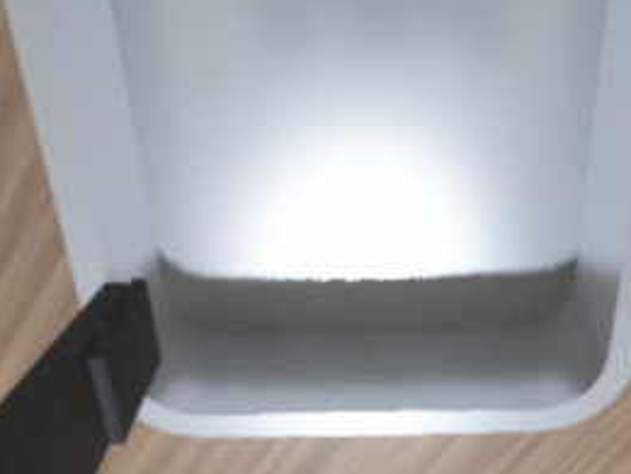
pixel (139, 470)–the tray near (362, 125) distance = 0.155 meters
depth to the tray near (362, 125) = 0.182 meters
dist pixel (438, 79) to pixel (251, 42) = 0.049 meters
pixel (139, 470) range from camera = 0.258 meters
pixel (27, 113) range from camera = 0.192 meters
range to pixel (552, 268) = 0.199 meters
